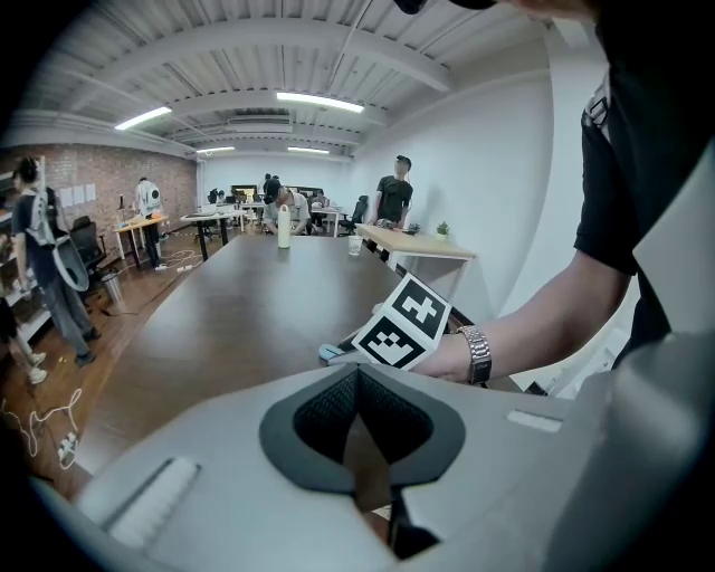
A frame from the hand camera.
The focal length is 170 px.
**Question:** How far from the camera would you say the point at column 418, row 270 is (feet)? Reply in plain English.
**Answer:** From the lens, the point at column 418, row 270 is about 8.1 feet away.

**Question:** In terms of depth, which comes first from the camera: the point at column 362, row 159 or the point at column 266, row 278? Reply in plain English.
**Answer:** Looking at the point at column 362, row 159 and the point at column 266, row 278, what sits nearer the lens is the point at column 266, row 278.

**Question:** the depth at the point at column 463, row 218 (feet)? Reply in plain English.
**Answer:** The point at column 463, row 218 sits 5.3 feet from the camera.

**Question:** Tell me if the point at column 402, row 191 is farther away than the point at column 475, row 373.
**Answer:** yes

